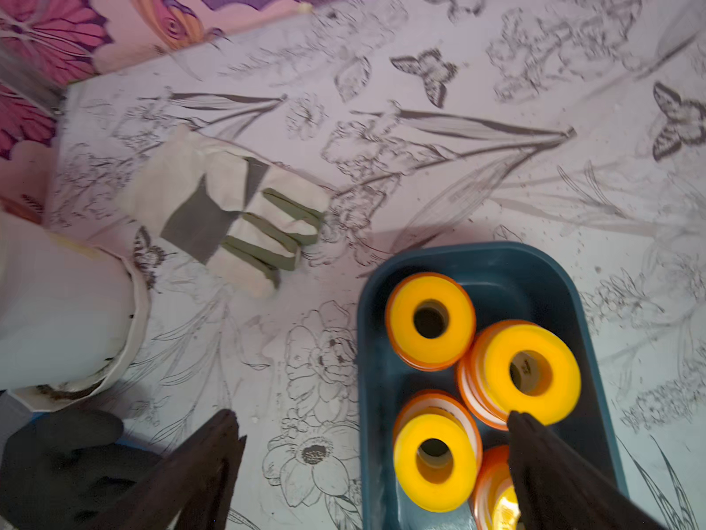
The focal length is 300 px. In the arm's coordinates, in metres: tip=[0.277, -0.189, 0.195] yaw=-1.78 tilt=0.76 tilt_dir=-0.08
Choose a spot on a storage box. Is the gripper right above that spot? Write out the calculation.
Storage box: at (506, 266)
Going straight down, the gripper lands at: (402, 379)
Gap right in the image ≈ 0.096 m
Gap up in the image ≈ 0.092 m
Image right, in the arm's axes = (cos(yaw), sin(yaw)) = (cos(-1.78), sin(-1.78)) = (-0.208, -0.978)
Image up, in the arm's axes = (-sin(yaw), cos(yaw)) = (0.978, -0.208)
Move = gap right * image right + gap up * image up = 0.096 * (-0.208, -0.978) + 0.092 * (0.978, -0.208) = (0.070, -0.113) m
New position = tip + move = (0.277, -0.189) + (0.070, -0.113) = (0.347, -0.302) m
Distance to move = sqrt(0.070^2 + (-0.113)^2) = 0.133 m
Lined up (within 0.02 m)? 0.133 >= 0.02, so no
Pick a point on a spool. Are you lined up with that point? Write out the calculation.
Spool: at (492, 486)
Going straight down, the gripper lands at: (402, 379)
Gap right in the image ≈ 0.066 m
Gap up in the image ≈ -0.067 m
Image right, in the arm's axes = (cos(yaw), sin(yaw)) = (cos(-1.78), sin(-1.78)) = (-0.208, -0.978)
Image up, in the arm's axes = (-sin(yaw), cos(yaw)) = (0.978, -0.208)
Move = gap right * image right + gap up * image up = 0.066 * (-0.208, -0.978) + (-0.067) * (0.978, -0.208) = (-0.079, -0.051) m
New position = tip + move = (0.277, -0.189) + (-0.079, -0.051) = (0.198, -0.240) m
Distance to move = sqrt((-0.079)^2 + (-0.051)^2) = 0.094 m
Lined up (within 0.02 m)? 0.094 >= 0.02, so no
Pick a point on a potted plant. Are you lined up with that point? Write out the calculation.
Potted plant: at (48, 320)
Going straight down, the gripper lands at: (402, 379)
Gap right in the image ≈ -0.297 m
Gap up in the image ≈ 0.046 m
Image right, in the arm's axes = (cos(yaw), sin(yaw)) = (cos(-1.78), sin(-1.78)) = (-0.208, -0.978)
Image up, in the arm's axes = (-sin(yaw), cos(yaw)) = (0.978, -0.208)
Move = gap right * image right + gap up * image up = -0.297 * (-0.208, -0.978) + 0.046 * (0.978, -0.208) = (0.107, 0.281) m
New position = tip + move = (0.277, -0.189) + (0.107, 0.281) = (0.384, 0.092) m
Distance to move = sqrt(0.107^2 + 0.281^2) = 0.301 m
Lined up (within 0.02 m)? 0.301 >= 0.02, so no
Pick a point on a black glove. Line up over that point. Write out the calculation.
Black glove: at (66, 459)
Going straight down, the gripper lands at: (402, 379)
Gap right in the image ≈ -0.316 m
Gap up in the image ≈ -0.068 m
Image right, in the arm's axes = (cos(yaw), sin(yaw)) = (cos(-1.78), sin(-1.78)) = (-0.208, -0.978)
Image up, in the arm's axes = (-sin(yaw), cos(yaw)) = (0.978, -0.208)
Move = gap right * image right + gap up * image up = -0.316 * (-0.208, -0.978) + (-0.068) * (0.978, -0.208) = (-0.001, 0.323) m
New position = tip + move = (0.277, -0.189) + (-0.001, 0.323) = (0.276, 0.134) m
Distance to move = sqrt((-0.001)^2 + 0.323^2) = 0.323 m
Lined up before the move (within 0.02 m)? 0.323 >= 0.02, so no
